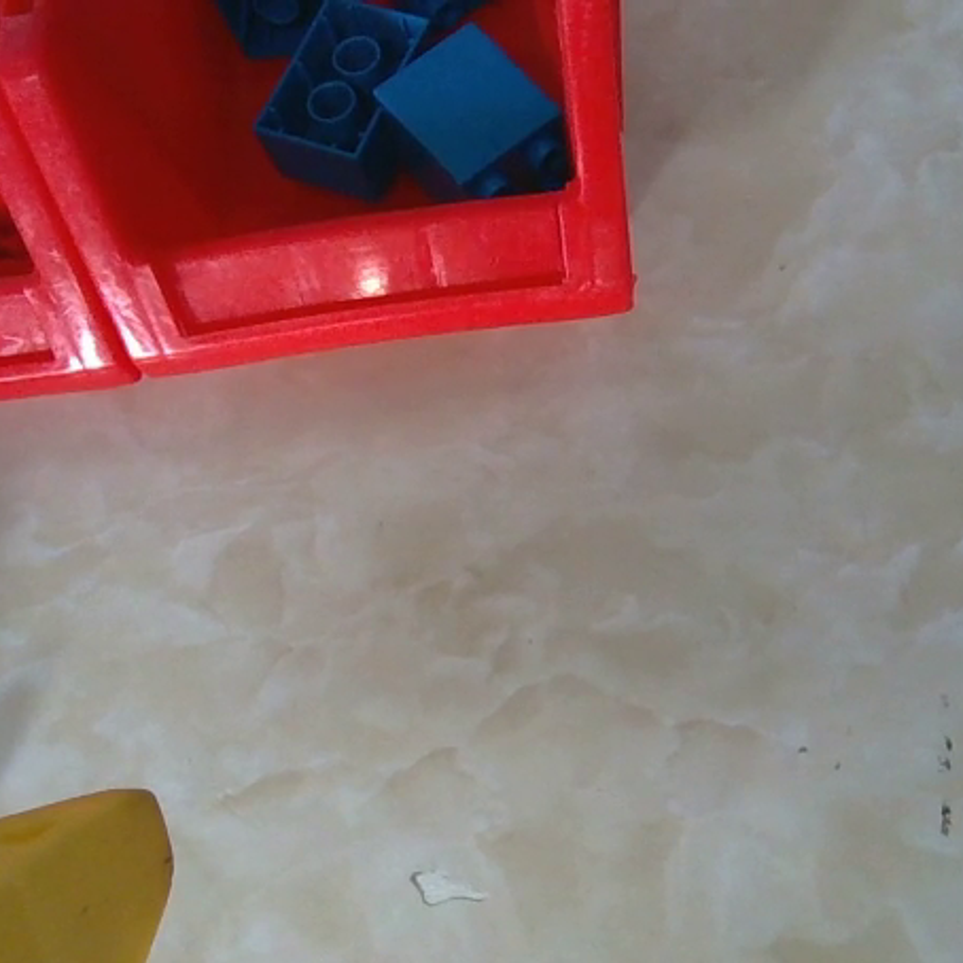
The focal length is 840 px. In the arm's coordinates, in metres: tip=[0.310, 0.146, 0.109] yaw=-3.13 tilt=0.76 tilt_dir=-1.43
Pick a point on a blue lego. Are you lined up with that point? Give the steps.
Blue lego: pixel (482, 132)
Going straight down, the gripper lands at: (629, 803)
Gap right in the picture ≈ -0.030 m
Gap up in the picture ≈ 0.156 m
Picture right, in the arm's axes = (cos(yaw), sin(yaw)) = (cos(-3.13), sin(-3.13)) = (-1.000, -0.012)
Picture up, in the arm's axes = (-sin(yaw), cos(yaw)) = (0.012, -1.000)
Move = gap right × picture right + gap up × picture up = -0.030 × (-1.000, -0.012) + 0.156 × (0.012, -1.000) = (0.032, -0.156) m
Goal = tip + move = (0.310, 0.146) + (0.032, -0.156) = (0.342, -0.010) m
Distance to move = √(0.032² + (-0.156)²) = 0.159 m
Lined up (within 0.02 m)? 0.159 ≥ 0.02, so no
